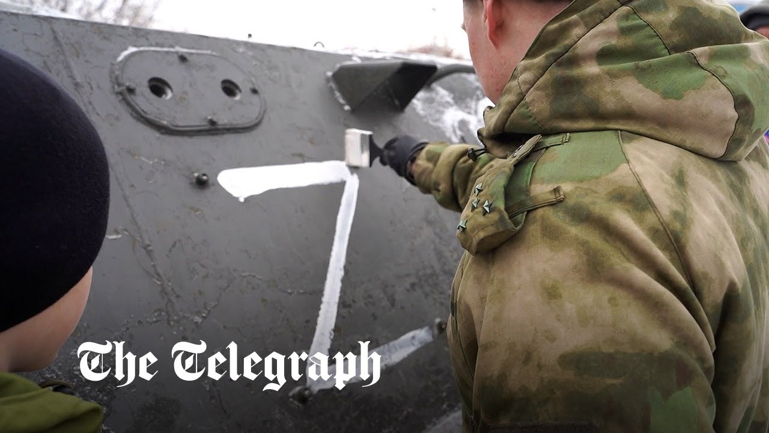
(1) How long is the metal hatch cover, measured along its longest visible side, in m? Answer in JSON.
Solution: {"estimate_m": 0.35}
(2) How wide must the gripper open to fit around the black glove, in m? Answer in JSON.
Solution: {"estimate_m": 0.10}
(3) how far apart the metal hatch cover seen at [187, 90] and the black glove seen at [401, 154]
(in m) Answer in JSON.
Solution: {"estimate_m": 0.55}
